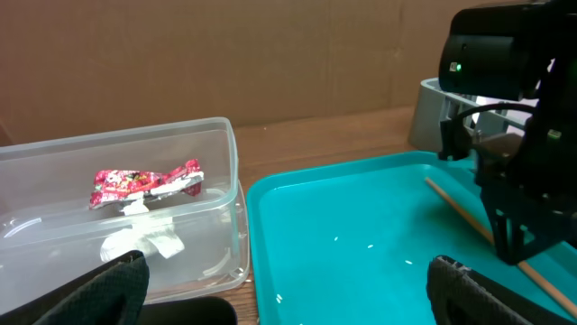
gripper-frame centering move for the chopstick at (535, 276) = 22.8 centimeters right, 14.0 centimeters down
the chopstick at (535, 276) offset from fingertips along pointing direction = 12.5 centimeters
